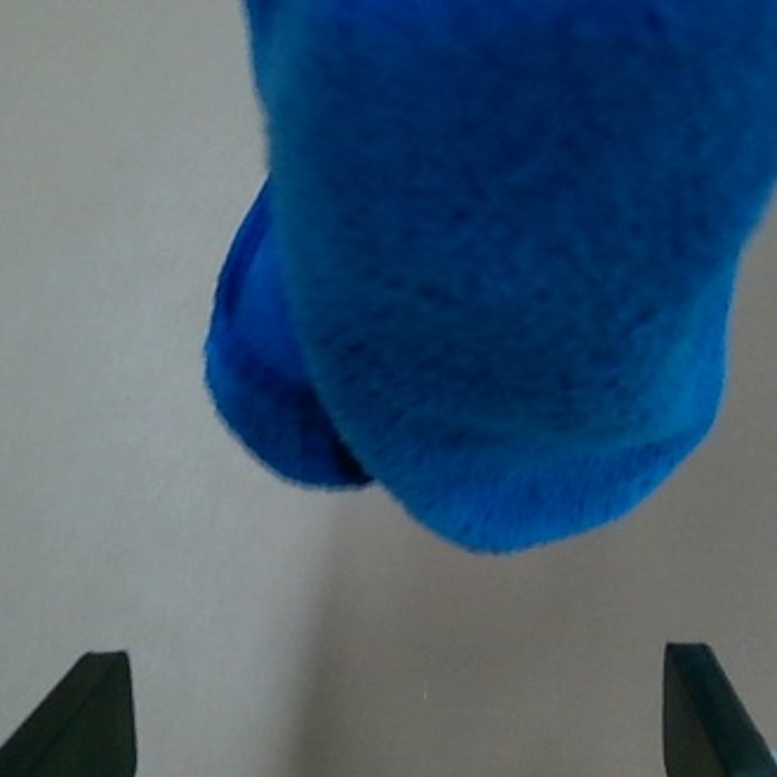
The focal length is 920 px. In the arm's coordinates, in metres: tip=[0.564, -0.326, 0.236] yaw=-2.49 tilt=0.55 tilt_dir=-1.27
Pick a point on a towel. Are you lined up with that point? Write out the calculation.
Towel: at (523, 147)
Going straight down, the gripper lands at: (320, 708)
Offset right in the picture: about 0.004 m
Offset up in the picture: about 0.060 m
Picture right, in the arm's axes = (cos(yaw), sin(yaw)) = (cos(-2.49), sin(-2.49)) = (-0.795, -0.606)
Picture up, in the arm's axes = (-sin(yaw), cos(yaw)) = (0.606, -0.795)
Move = offset right * picture right + offset up * picture up = 0.004 * (-0.795, -0.606) + 0.060 * (0.606, -0.795) = (0.033, -0.050) m
Goal = tip + move = (0.564, -0.326) + (0.033, -0.050) = (0.597, -0.376) m
Length of the move = sqrt(0.033^2 + (-0.050)^2) = 0.060 m
Lined up (within 0.02 m)? 0.060 >= 0.02, so no
